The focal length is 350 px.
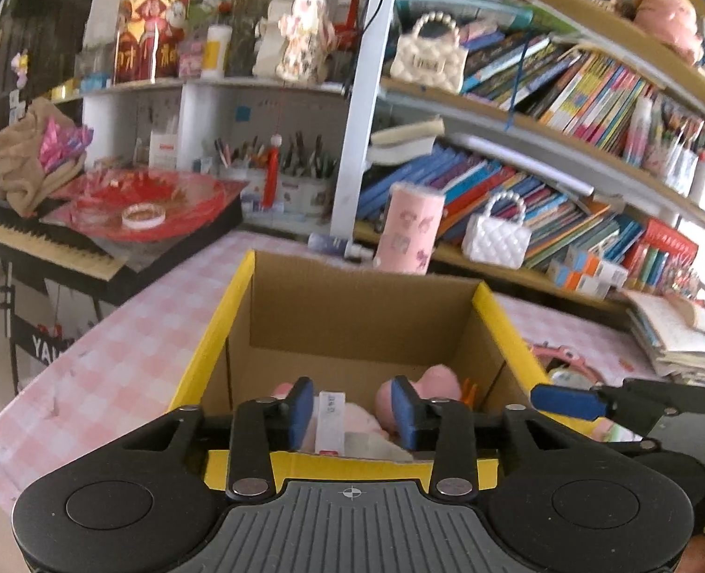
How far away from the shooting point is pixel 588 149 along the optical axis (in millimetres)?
491

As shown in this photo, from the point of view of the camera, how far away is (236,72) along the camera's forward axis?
62.7cm

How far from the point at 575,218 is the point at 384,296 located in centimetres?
53.2

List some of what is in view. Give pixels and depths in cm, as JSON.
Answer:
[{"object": "pink checked tablecloth", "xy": [119, 352], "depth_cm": 31.5}, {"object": "small white carton", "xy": [329, 421], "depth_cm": 18.0}]

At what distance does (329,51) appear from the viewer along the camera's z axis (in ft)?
1.799

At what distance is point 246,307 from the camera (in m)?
0.306

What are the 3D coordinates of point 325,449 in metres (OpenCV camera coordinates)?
(-0.014, 0.083, 0.164)

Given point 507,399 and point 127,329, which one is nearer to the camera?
point 507,399

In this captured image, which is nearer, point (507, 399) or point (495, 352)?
point (507, 399)

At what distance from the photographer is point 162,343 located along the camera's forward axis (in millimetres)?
343

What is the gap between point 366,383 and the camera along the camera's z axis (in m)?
0.353

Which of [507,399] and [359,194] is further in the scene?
[359,194]

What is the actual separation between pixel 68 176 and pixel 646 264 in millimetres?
1491

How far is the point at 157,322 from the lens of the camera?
0.373 meters

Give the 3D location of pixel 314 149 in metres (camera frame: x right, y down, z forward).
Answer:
(-0.089, -0.327, 0.782)

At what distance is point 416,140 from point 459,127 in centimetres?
13.0

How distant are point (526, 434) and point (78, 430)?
1.092ft

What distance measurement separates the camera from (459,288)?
0.339 metres
